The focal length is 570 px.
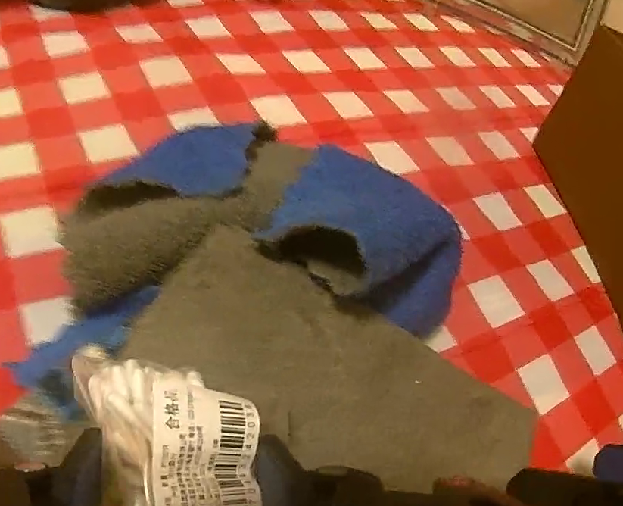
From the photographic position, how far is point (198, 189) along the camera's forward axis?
223 millimetres

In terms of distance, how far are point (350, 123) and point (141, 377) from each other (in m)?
0.256

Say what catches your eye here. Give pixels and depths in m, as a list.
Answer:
- crumpled blue-and-grey cloth [275,226]: 0.213 m
- flat grey cloth [313,355]: 0.200 m

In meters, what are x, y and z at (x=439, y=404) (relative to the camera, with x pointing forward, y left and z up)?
(0.216, -0.053, -0.058)

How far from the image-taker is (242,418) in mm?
136

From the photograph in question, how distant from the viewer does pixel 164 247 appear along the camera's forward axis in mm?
209

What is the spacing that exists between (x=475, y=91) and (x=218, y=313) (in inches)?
13.47

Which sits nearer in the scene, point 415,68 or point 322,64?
point 322,64

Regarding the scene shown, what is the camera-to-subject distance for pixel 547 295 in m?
0.315

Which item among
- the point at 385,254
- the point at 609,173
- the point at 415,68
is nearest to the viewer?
the point at 385,254

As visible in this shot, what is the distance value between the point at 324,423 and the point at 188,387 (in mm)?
75

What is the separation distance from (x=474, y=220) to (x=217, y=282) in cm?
19.5

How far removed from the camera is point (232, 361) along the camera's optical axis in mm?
182

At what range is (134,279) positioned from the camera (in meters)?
0.207

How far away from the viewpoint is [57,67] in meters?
0.323

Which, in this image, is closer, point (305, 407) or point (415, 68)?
point (305, 407)

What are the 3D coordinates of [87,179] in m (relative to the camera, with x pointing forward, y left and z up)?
(0.270, 0.113, 0.039)

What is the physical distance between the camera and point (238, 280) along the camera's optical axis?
0.657 ft
